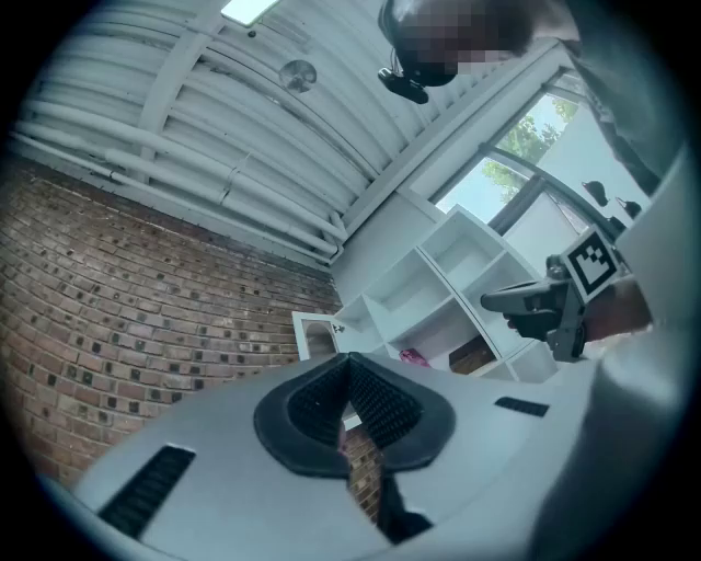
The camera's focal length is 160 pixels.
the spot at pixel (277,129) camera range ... 907 millimeters
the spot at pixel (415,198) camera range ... 1258 millimeters
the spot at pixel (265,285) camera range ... 1025 millimeters
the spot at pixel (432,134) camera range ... 1154 millimeters
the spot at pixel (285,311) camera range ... 1003 millimeters
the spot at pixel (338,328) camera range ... 1040 millimeters
